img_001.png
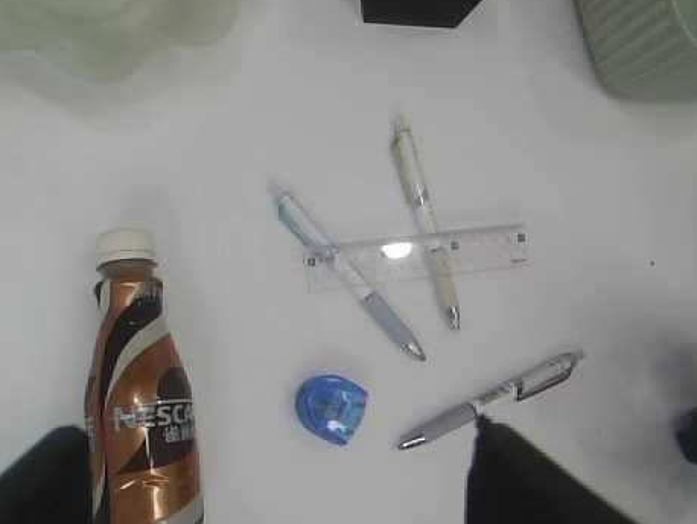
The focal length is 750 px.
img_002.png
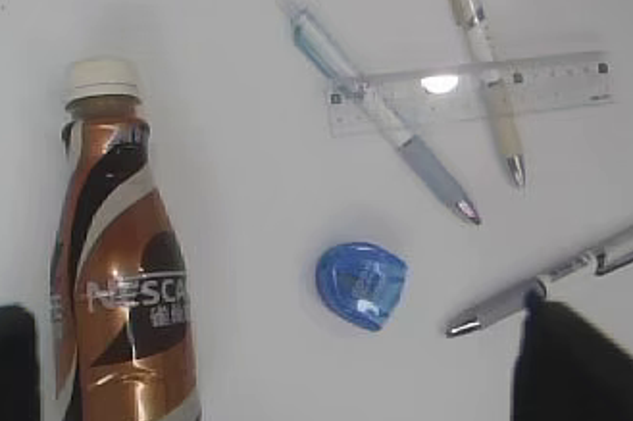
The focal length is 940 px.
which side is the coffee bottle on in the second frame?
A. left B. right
A. left

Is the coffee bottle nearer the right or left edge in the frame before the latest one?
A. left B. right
A. left

